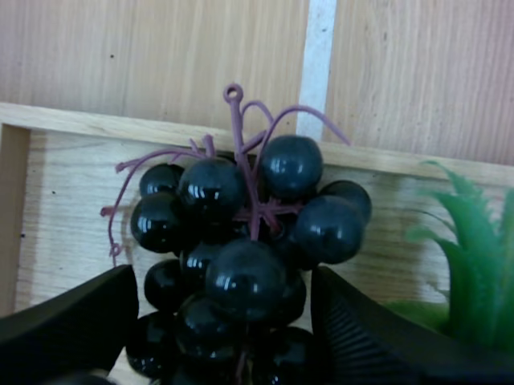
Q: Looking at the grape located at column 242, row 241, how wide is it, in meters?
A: Something like 0.021 m.
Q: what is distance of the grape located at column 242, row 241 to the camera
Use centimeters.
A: It's about 8.4 cm away.
